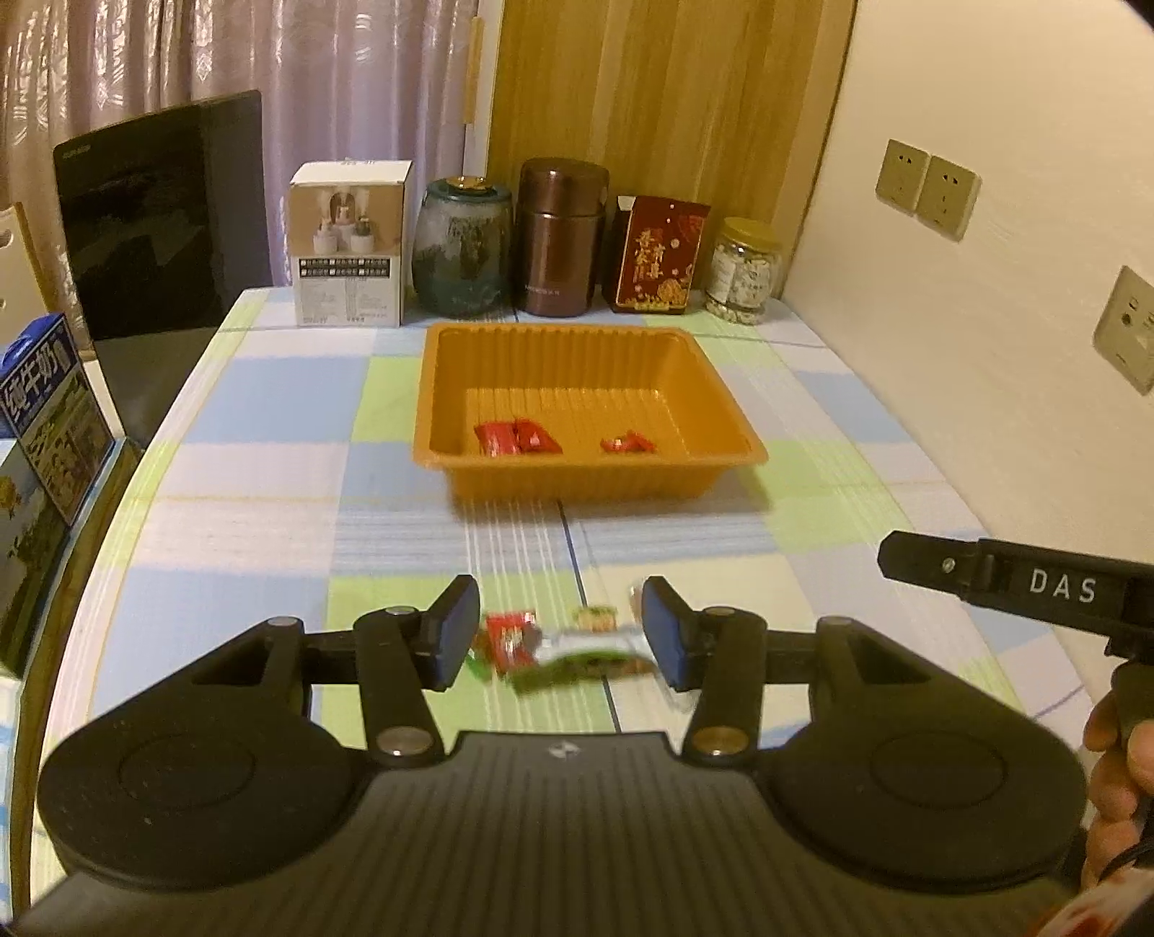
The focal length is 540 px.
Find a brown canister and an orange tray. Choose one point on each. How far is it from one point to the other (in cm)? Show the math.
Brown canister: at (562, 197), depth ~ 58.6 cm
Orange tray: at (591, 385), depth ~ 56.0 cm
Offset across the image ~ 23.4 cm
Depth offset = 58.6 - 56.0 = 2.6 cm
Total distance = sqrt(offset across the image**2 + depth offset**2) = sqrt(23.4**2 + 2.6**2) = 23.5 cm
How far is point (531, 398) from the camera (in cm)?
54.2
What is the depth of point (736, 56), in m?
0.562
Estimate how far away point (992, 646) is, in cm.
34.6
